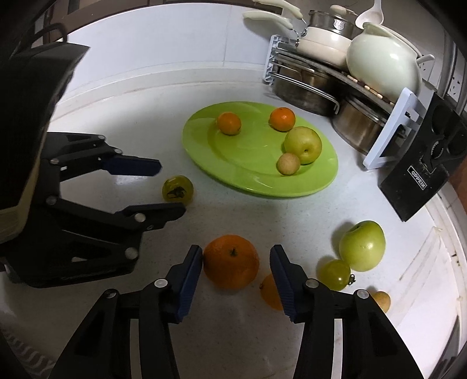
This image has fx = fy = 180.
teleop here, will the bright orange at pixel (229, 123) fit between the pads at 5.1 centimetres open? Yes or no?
Yes.

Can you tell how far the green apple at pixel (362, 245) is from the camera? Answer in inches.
~4.8 inches.

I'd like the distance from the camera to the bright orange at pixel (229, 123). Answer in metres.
~0.227 metres.

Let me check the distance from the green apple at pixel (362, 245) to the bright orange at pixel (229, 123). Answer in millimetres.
~212 millimetres.

